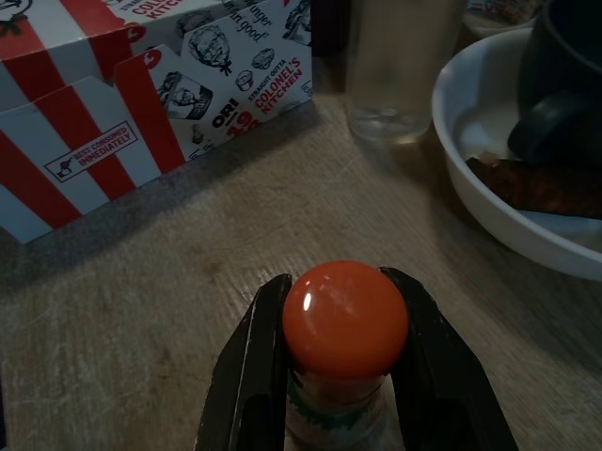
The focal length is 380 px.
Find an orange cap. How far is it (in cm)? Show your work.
Location: (345, 323)
Edge pixels: (283, 320), (407, 320)
Size in pixels = 407 - 283 = 124 px
Physical size ~ 2.5 cm
Depth = focal length * physical size / size in pixels = 380 * 2.5 / 124 = 7.7 cm
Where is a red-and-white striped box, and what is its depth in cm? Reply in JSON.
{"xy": [122, 88], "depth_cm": 19.9}
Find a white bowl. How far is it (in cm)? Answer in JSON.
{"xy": [475, 110], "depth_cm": 23.3}
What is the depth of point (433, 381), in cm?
6.6
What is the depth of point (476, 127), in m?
0.234
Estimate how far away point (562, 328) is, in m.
0.187
